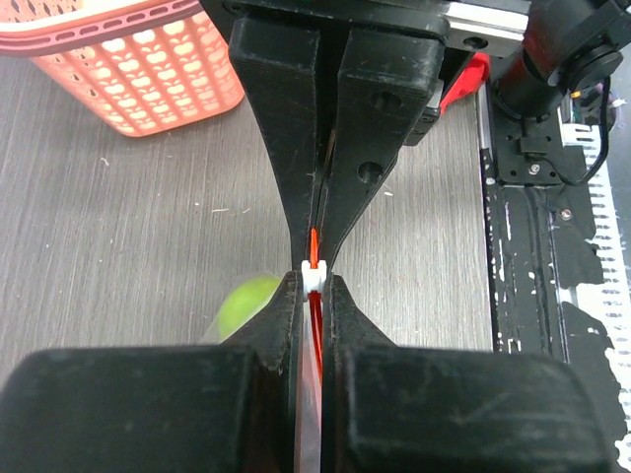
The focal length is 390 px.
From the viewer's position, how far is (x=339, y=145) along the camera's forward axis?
116mm

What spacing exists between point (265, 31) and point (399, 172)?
1.069 feet

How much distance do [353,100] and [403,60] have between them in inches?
0.61

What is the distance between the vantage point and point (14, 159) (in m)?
0.404

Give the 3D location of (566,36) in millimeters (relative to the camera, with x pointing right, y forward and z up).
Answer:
(190, 289, 153)

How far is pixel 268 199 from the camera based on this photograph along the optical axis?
393 millimetres

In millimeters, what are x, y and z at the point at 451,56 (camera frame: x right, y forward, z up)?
(44, 124, 59)

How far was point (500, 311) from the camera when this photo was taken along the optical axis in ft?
1.190

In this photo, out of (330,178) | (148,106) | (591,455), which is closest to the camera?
(591,455)

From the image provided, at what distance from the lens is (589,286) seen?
1.201 ft

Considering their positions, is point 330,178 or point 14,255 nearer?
point 330,178

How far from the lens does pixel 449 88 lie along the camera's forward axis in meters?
0.137

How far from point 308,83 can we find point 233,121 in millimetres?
342

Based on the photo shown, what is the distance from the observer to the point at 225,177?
15.69 inches

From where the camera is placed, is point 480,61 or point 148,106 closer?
point 148,106

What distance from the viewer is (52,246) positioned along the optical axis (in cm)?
38.0

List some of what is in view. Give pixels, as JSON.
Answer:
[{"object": "thin red-orange zipper strip", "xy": [315, 330]}]

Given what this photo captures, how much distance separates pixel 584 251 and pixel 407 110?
14.60 inches
